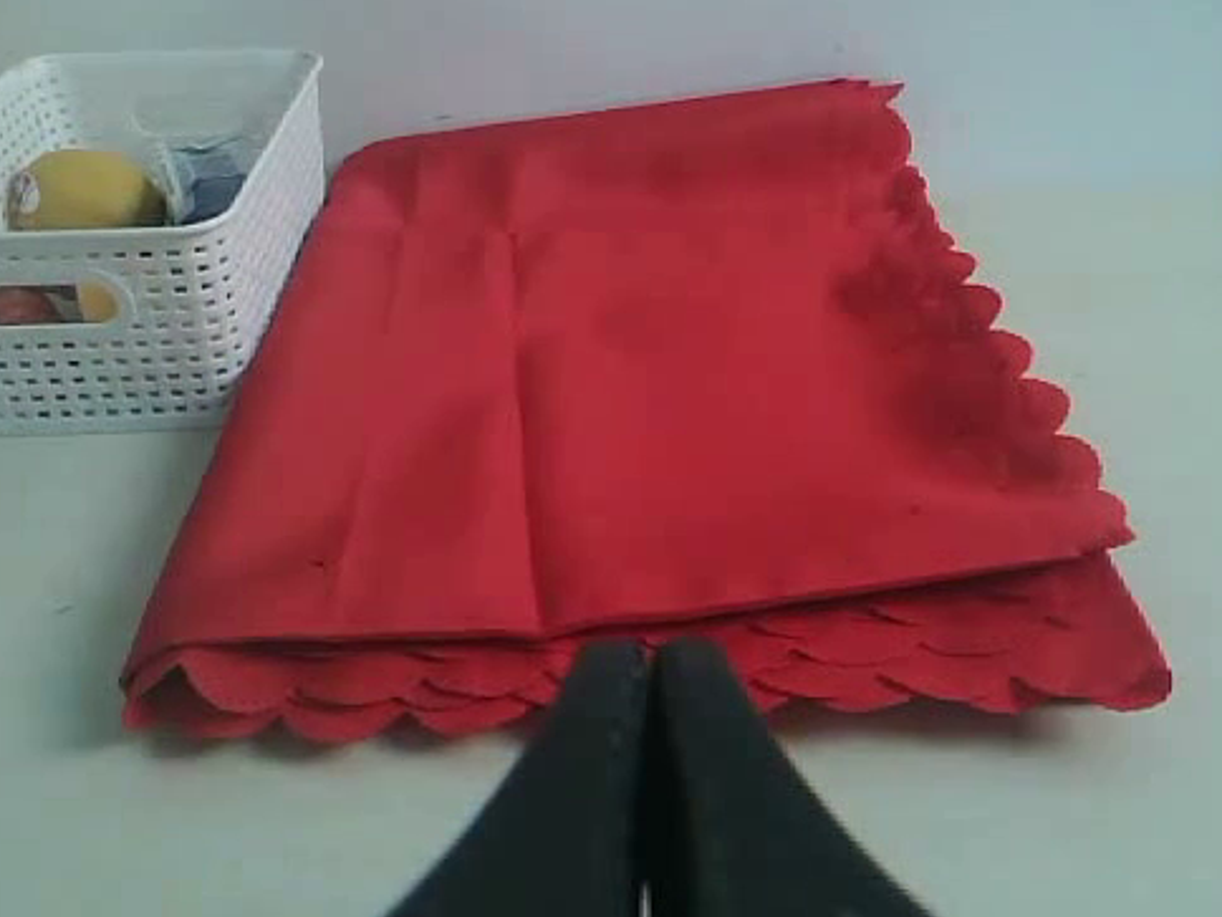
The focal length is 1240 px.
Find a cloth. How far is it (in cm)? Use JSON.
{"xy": [647, 382], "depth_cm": 50.0}
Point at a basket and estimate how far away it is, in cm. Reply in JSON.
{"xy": [92, 311], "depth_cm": 46.4}
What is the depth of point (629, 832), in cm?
8.7
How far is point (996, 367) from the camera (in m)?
0.474
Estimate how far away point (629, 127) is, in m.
0.652
